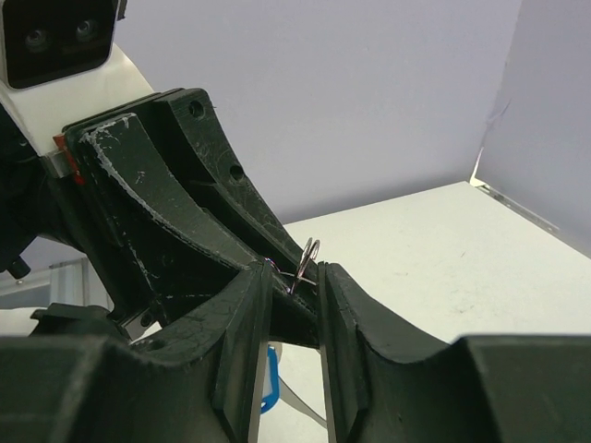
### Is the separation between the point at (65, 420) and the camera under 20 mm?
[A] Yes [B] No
[B] No

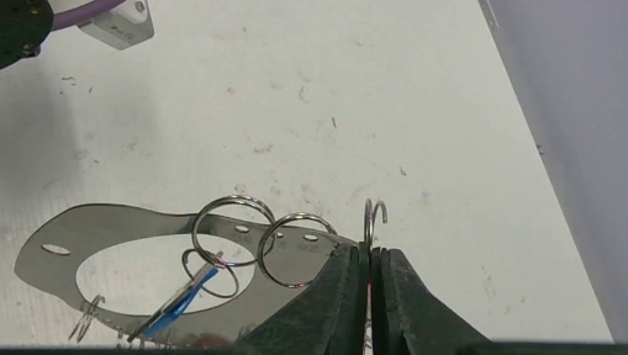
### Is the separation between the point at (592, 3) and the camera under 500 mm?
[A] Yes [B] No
[B] No

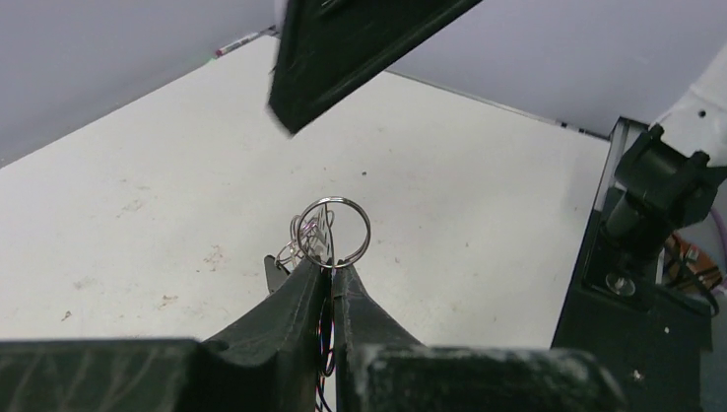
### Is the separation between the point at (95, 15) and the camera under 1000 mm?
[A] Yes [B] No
[A] Yes

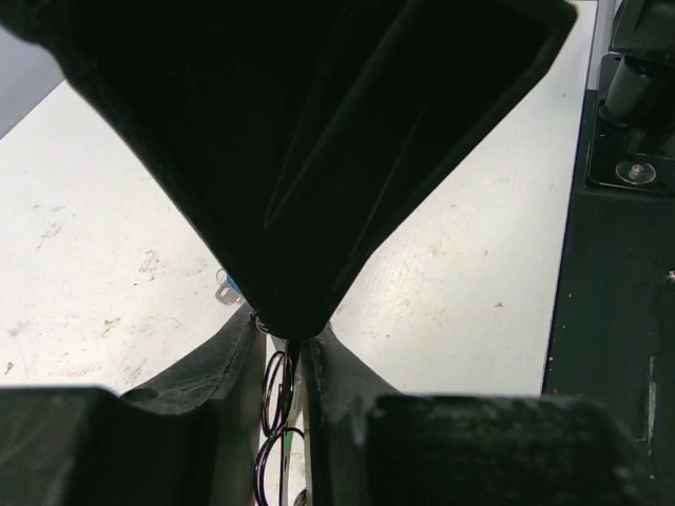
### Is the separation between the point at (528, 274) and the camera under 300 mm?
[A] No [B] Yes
[A] No

